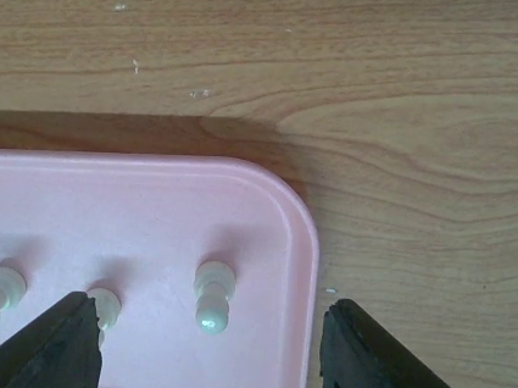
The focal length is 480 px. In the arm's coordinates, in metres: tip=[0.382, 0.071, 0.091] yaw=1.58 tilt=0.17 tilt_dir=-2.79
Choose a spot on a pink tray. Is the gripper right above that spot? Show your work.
Pink tray: pixel (123, 222)
Going straight down, the gripper lands at: (228, 189)
Offset right in the image ≈ -0.038 m
Offset up in the image ≈ -0.014 m
Image right, in the arm's axes = (cos(yaw), sin(yaw)) = (cos(1.58), sin(1.58)) = (-0.009, 1.000)
Image up, in the arm's axes = (-sin(yaw), cos(yaw)) = (-1.000, -0.009)
Move = offset right × image right + offset up × image up = -0.038 × (-0.009, 1.000) + (-0.014) × (-1.000, -0.009) = (0.014, -0.038) m
New position = tip + move = (0.382, 0.071) + (0.014, -0.038) = (0.396, 0.033) m
Distance to move = √(0.014² + (-0.038)²) = 0.040 m
Lined up (within 0.02 m)? 0.040 ≥ 0.02, so no
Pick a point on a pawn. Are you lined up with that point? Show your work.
Pawn: pixel (4, 288)
Going straight down, the gripper lands at: (228, 189)
Offset right in the image ≈ -0.083 m
Offset up in the image ≈ -0.038 m
Image right, in the arm's axes = (cos(yaw), sin(yaw)) = (cos(1.58), sin(1.58)) = (-0.009, 1.000)
Image up, in the arm's axes = (-sin(yaw), cos(yaw)) = (-1.000, -0.009)
Move = offset right × image right + offset up × image up = -0.083 × (-0.009, 1.000) + (-0.038) × (-1.000, -0.009) = (0.039, -0.083) m
New position = tip + move = (0.382, 0.071) + (0.039, -0.083) = (0.421, -0.012) m
Distance to move = √(0.039² + (-0.083)²) = 0.092 m
Lined up (within 0.02 m)? 0.092 ≥ 0.02, so no
